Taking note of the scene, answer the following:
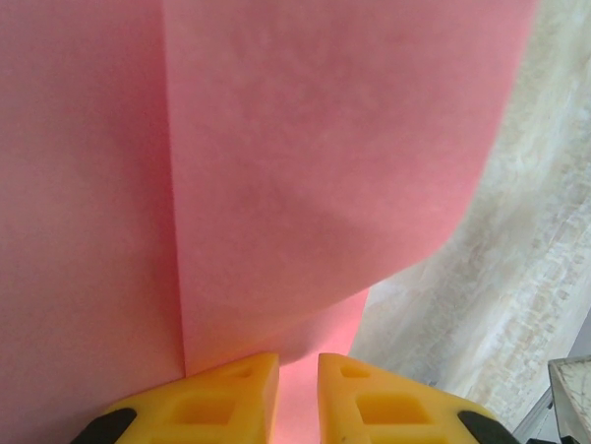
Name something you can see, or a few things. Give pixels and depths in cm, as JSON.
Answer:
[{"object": "paper", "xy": [279, 137], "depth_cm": 6.8}]

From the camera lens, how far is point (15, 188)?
4.4cm

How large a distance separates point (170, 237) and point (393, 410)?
0.167ft

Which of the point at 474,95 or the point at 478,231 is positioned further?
the point at 478,231

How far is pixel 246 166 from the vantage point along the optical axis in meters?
0.065

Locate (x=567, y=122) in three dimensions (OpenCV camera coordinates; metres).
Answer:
(0.123, -0.045, 0.174)

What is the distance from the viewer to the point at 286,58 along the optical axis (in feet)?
0.207

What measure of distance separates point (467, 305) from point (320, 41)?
14.4 centimetres

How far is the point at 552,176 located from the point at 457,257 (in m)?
0.085

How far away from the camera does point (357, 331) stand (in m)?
0.113

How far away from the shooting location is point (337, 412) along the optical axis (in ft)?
0.207

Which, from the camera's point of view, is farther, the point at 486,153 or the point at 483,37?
the point at 486,153

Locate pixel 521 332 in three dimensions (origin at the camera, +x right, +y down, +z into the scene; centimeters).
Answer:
(15.8, 7.7, 26.7)

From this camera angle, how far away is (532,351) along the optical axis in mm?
327

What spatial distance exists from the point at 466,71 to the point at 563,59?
0.246 feet

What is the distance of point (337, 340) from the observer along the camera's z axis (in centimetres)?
10.4

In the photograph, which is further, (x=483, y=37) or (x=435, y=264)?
(x=435, y=264)

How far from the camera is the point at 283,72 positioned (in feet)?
0.209
